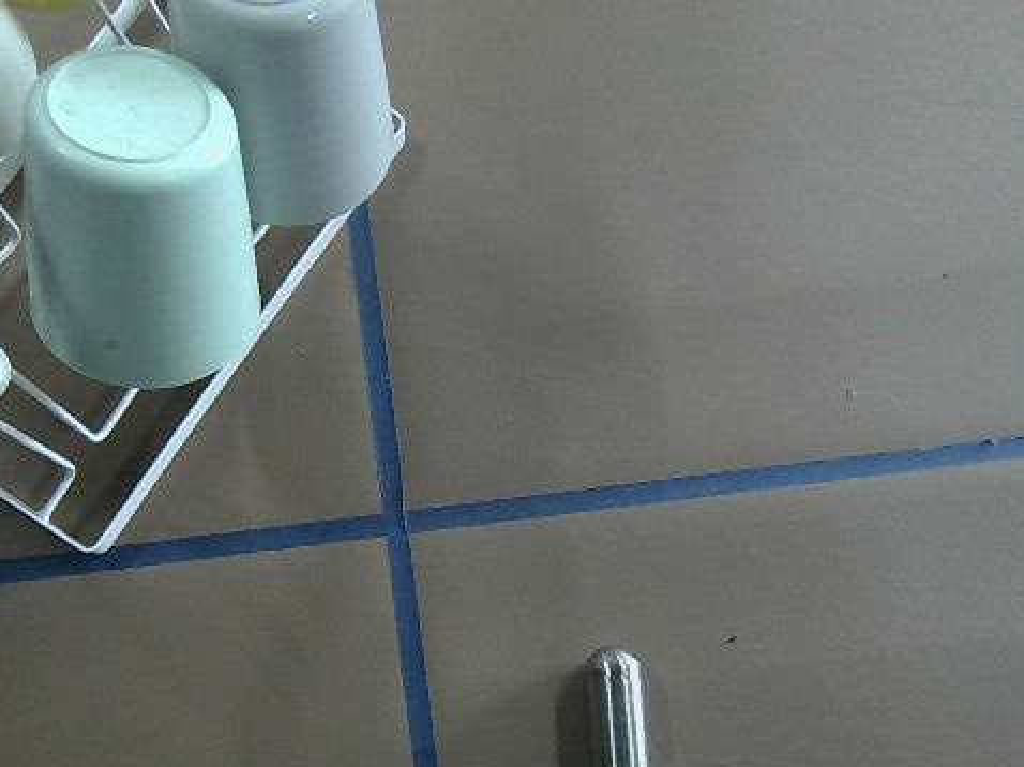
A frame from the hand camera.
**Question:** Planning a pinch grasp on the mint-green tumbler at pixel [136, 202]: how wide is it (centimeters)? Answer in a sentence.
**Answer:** In reality, the mint-green tumbler at pixel [136, 202] is 6 cm wide.

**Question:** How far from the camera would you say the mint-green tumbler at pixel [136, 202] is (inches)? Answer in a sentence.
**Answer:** Relative to the camera, the mint-green tumbler at pixel [136, 202] sits at a depth of 11 in.

